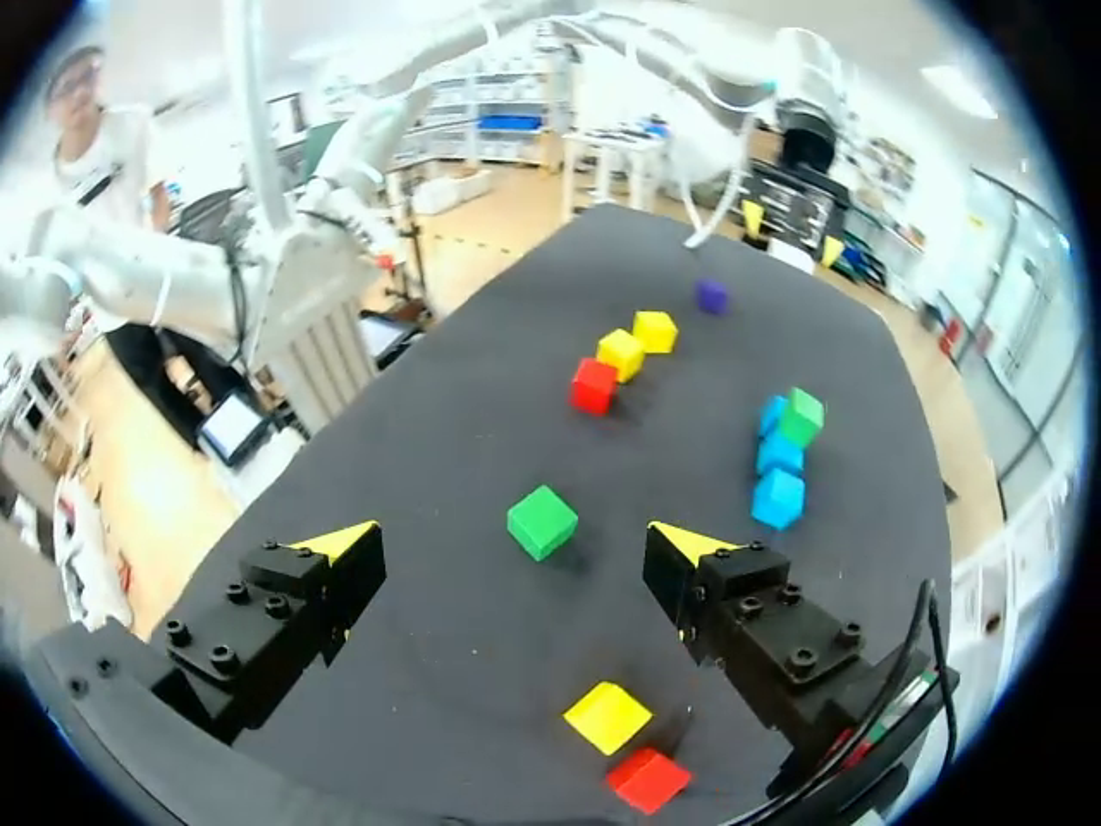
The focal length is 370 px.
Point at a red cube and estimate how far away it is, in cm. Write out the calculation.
Position in the image: (594, 379)
Edge pixels: (585, 409), (600, 364)
Apparent span = sqrt((600 - 585)**2 + (409 - 364)**2) = 47 px
Real span ~ 3.8 cm
Distance = focal length * real span / apparent span = 370 * 3.8 / 47 = 29.9 cm
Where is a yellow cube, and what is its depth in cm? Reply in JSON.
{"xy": [621, 351], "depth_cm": 30.1}
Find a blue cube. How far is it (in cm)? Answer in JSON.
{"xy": [781, 491], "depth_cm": 20.9}
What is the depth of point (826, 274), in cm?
244.3
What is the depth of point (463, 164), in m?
3.88
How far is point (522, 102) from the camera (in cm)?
325.9
